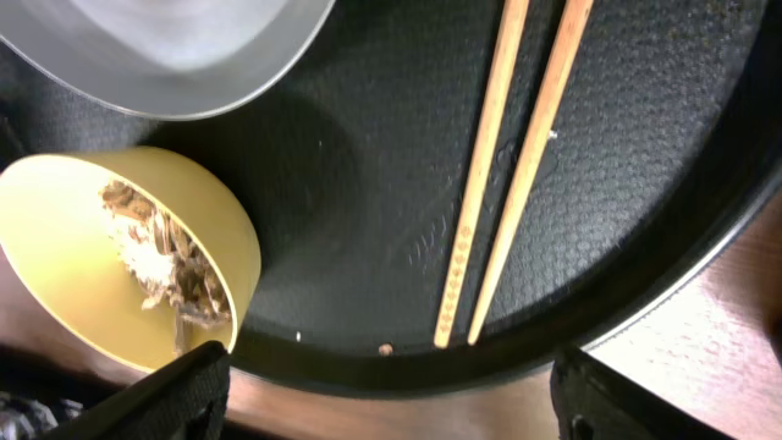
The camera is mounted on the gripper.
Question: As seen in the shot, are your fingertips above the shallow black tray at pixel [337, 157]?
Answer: no

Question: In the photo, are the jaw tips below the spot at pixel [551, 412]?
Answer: no

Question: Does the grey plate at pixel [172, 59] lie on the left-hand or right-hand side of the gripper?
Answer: left

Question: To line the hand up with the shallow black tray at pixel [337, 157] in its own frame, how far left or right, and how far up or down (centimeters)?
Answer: left by 2.3 cm and up by 2.3 cm

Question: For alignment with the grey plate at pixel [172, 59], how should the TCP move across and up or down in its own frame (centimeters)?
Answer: left by 9.2 cm and up by 6.3 cm

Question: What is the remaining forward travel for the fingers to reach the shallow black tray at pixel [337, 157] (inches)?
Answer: 3.9 in

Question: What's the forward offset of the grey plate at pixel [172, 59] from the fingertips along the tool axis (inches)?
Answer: 4.3 in

